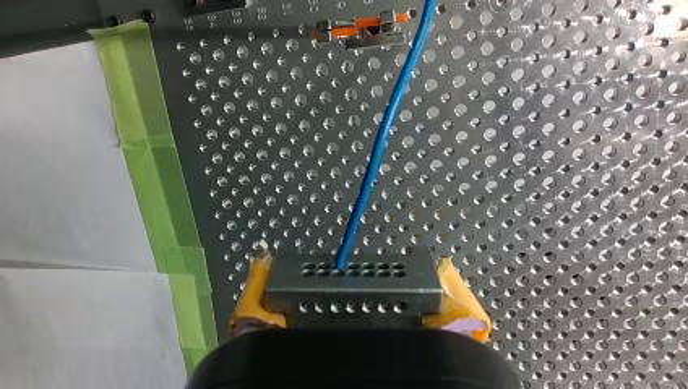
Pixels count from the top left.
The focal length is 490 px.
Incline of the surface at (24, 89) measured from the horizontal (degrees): 1 deg
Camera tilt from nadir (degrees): 21 deg
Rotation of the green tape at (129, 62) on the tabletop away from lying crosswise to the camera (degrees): 82 deg
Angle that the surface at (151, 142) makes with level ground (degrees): 0 deg
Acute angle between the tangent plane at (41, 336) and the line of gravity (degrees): 85 deg
